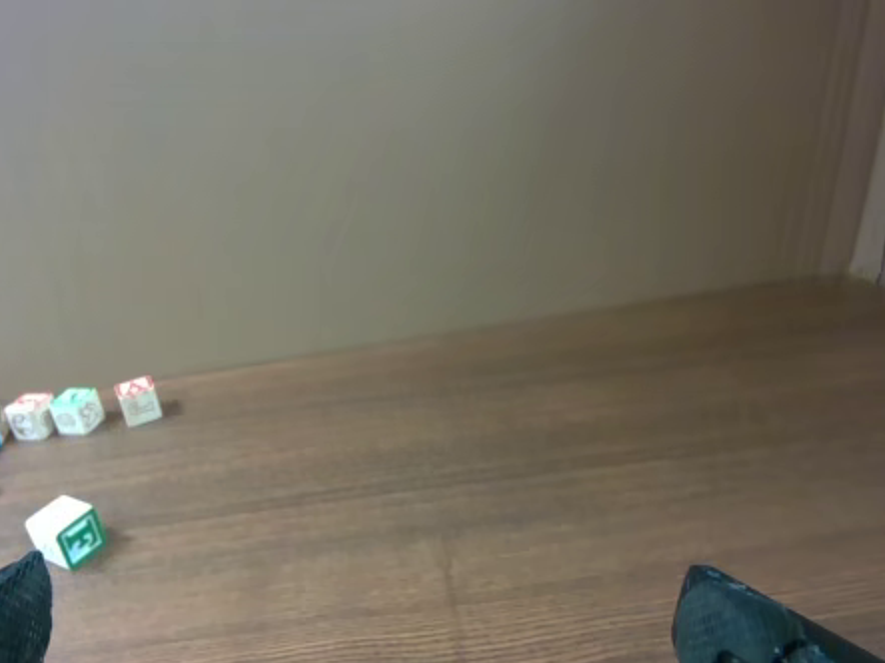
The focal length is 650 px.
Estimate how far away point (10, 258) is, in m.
0.568
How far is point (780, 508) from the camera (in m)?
0.359
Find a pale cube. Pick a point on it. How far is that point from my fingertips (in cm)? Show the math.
Where the fingertips would meet: at (361, 595), depth ≈ 9.5 cm
Pale cube: at (64, 528), depth ≈ 38.7 cm
Ahead = object depth - fingertip depth = 38.7 - 9.5 = 29.2 cm
Right of the fingertips ≈ -17.9 cm
Down from the fingertips ≈ 6.7 cm
Distance = √(ahead² + right² + down²) = √(29.2² + (-17.9)² + 6.7²) = 34.9 cm
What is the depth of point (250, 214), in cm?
57.2
